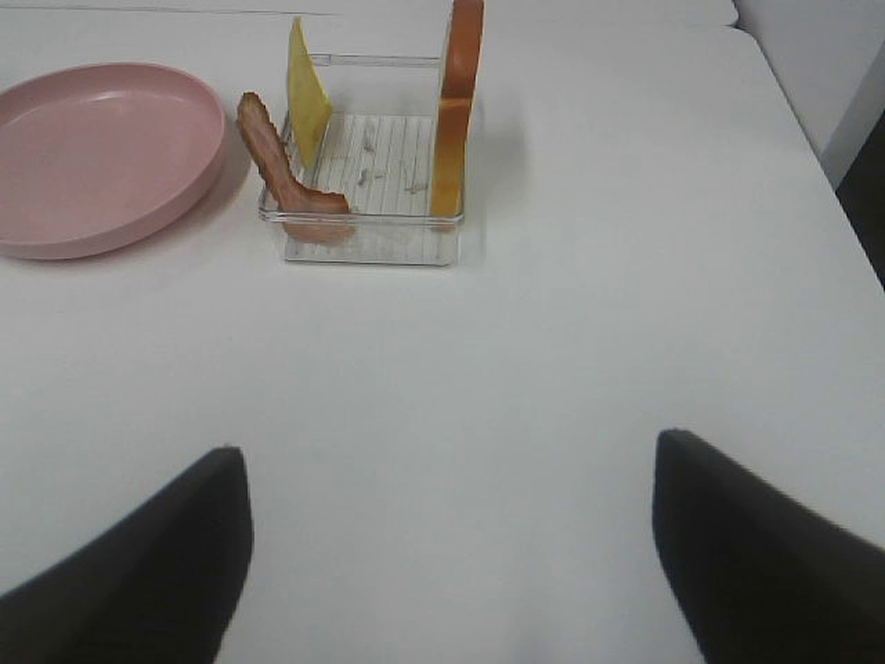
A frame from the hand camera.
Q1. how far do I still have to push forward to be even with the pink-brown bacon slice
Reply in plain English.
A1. It's 35.1 cm.

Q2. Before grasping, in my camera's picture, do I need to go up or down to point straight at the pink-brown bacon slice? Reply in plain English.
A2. Up, as the camera sees it.

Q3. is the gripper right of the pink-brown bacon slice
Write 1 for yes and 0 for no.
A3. 1

